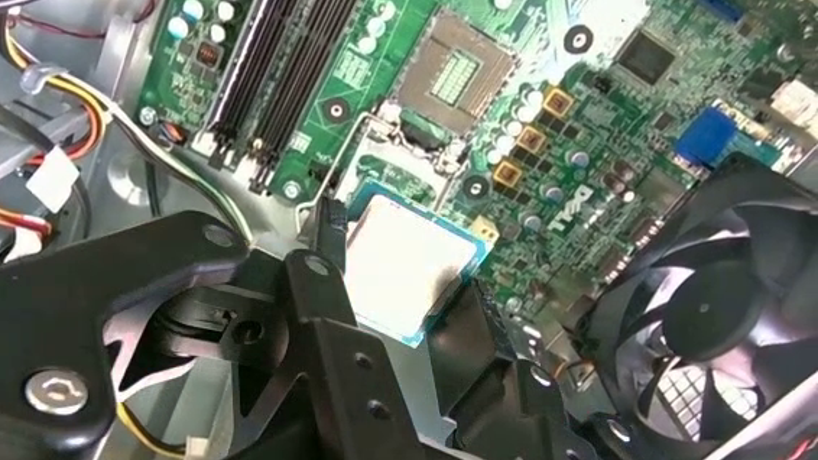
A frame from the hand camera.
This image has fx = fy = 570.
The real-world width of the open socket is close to 3.8 cm.
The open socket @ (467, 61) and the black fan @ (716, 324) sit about 14.2 cm from each other.
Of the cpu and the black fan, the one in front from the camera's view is the cpu.
